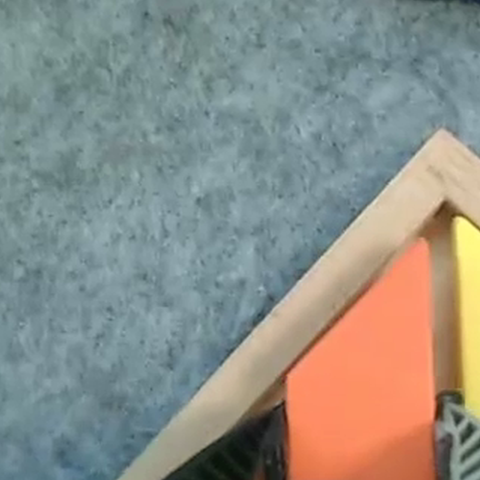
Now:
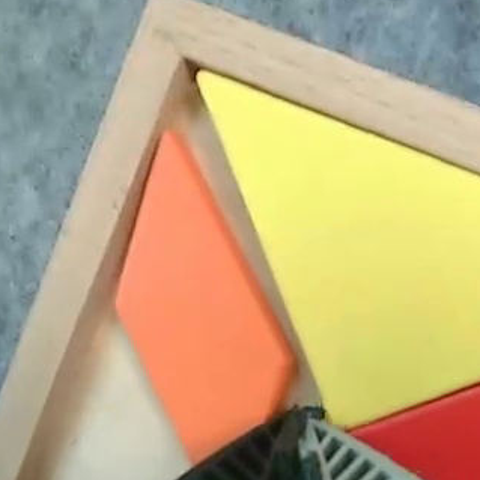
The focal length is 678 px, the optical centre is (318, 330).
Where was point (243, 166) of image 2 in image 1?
[471, 318]
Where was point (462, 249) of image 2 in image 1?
out of view
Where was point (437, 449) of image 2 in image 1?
out of view
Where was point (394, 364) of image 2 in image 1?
out of view
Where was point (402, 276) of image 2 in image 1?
out of view
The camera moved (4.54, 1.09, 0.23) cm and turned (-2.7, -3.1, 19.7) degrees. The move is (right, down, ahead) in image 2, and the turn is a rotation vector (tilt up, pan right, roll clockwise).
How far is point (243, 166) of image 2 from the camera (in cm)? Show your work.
Same point in image 1: (471, 318)
Lens distortion: small
Without the rotation = (471, 318) rotated by (2.7, 3.1, -19.7) degrees = (491, 228)
Parallax in x = 491 - 243 = 248 px
Pixels from centre = 491 - 318 = 173 px
Depth = (focal length * move right - pixels from centre * move ahead) / parallax = (678 * 4.54 - 173 * 0.23) / 248 = (3078.12 - 39.79) / 248 = 3038.33 / 248 = 12.3 cm
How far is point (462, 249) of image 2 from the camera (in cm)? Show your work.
Same point in image 1: out of view, so can't triangulate
Depth by eye ~ 11.5 cm
